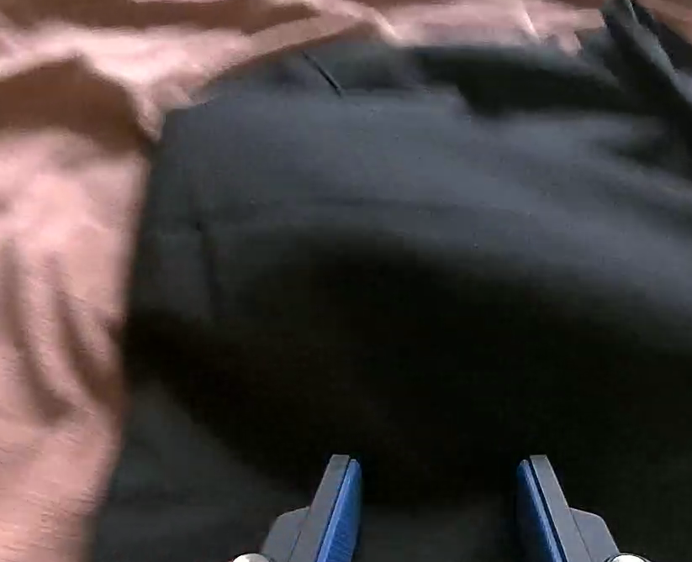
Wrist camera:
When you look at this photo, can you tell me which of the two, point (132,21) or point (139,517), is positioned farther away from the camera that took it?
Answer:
Point (132,21).
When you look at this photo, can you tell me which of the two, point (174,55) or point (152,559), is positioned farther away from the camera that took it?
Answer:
Point (174,55).
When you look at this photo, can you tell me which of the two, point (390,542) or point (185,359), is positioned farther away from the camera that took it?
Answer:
Point (185,359).
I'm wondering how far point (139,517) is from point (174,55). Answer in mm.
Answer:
221 millimeters.
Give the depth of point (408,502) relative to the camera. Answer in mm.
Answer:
115 millimeters.
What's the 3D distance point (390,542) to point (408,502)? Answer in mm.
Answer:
11 millimeters.
